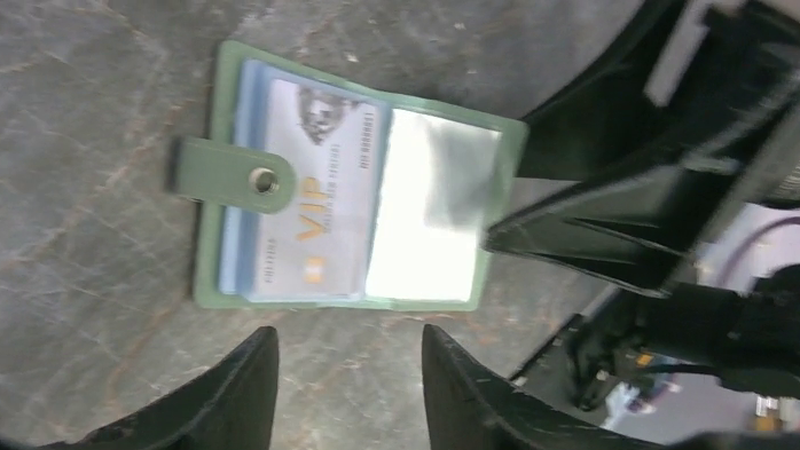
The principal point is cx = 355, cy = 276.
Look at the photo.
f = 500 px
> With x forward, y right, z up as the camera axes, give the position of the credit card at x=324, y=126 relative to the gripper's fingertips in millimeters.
(60, -11, 82)
